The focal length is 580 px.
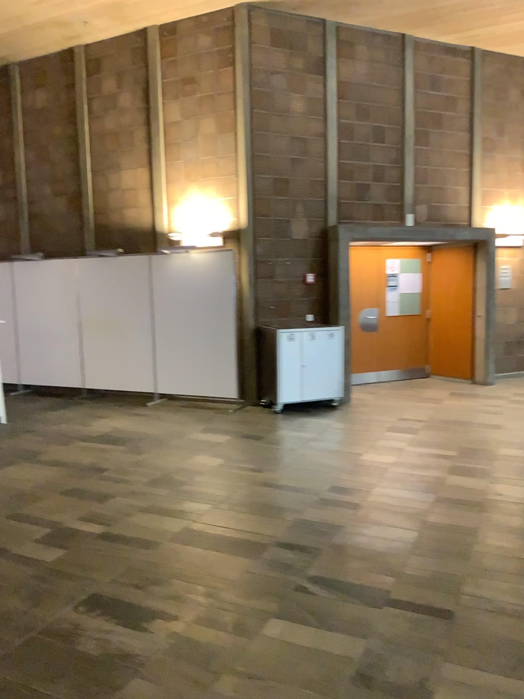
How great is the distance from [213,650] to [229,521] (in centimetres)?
131

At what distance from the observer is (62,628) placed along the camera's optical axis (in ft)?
8.54

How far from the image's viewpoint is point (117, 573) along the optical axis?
308 cm

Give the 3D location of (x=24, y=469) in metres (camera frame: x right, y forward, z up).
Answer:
(-2.00, 4.90, -1.02)

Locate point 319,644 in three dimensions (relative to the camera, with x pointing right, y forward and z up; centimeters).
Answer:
(23, 244, -124)

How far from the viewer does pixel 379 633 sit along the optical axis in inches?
98.5

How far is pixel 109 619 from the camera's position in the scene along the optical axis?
2.65m

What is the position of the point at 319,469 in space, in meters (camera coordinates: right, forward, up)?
(0.45, 4.72, -0.99)

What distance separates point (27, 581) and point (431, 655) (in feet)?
6.60

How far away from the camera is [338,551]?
3.28 m

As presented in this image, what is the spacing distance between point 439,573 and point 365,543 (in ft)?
1.59

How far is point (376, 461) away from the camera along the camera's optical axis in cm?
488

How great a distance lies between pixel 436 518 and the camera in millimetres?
3684

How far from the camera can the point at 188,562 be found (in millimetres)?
3180

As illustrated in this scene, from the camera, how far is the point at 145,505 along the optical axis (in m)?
4.03
